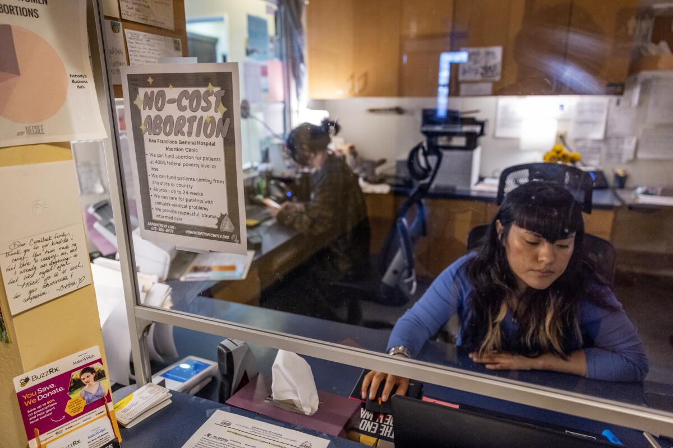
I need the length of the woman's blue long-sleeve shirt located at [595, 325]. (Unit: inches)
22.2 in

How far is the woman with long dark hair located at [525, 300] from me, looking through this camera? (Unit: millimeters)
1276 mm

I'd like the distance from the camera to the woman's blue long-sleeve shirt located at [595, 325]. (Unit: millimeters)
1213 mm

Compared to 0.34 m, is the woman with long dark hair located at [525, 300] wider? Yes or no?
yes

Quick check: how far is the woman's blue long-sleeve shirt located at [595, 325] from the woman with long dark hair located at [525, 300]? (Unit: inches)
6.4 in

